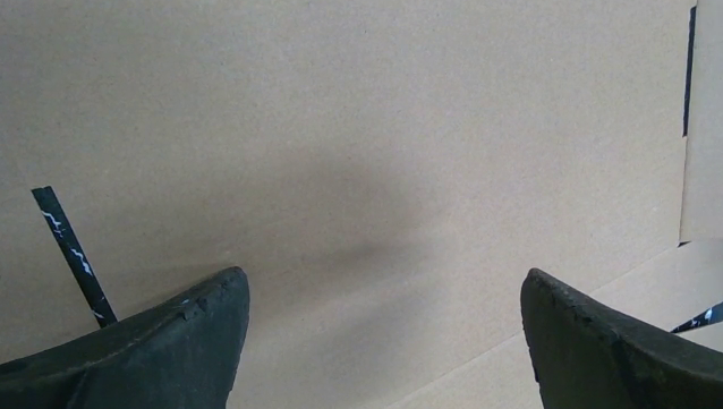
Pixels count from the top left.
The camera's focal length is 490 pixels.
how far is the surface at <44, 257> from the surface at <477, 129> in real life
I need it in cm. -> About 13.7cm, straight-line.
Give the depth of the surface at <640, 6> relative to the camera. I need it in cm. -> 19.5cm, roughly.
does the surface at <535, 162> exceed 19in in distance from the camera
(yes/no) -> no
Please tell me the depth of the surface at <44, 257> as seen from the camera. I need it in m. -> That's 0.128m.
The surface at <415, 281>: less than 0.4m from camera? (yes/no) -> yes
